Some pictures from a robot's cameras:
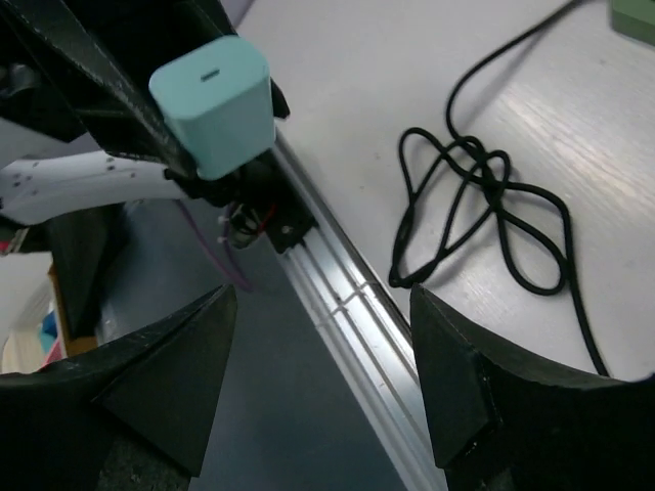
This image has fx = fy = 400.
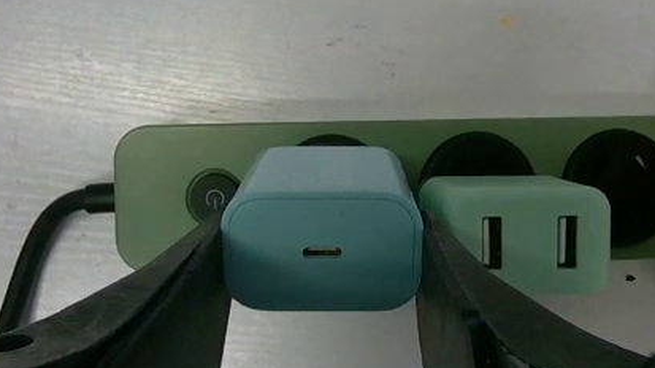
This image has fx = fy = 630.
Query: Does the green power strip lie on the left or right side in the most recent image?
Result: Left.
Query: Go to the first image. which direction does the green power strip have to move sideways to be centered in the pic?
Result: Left.
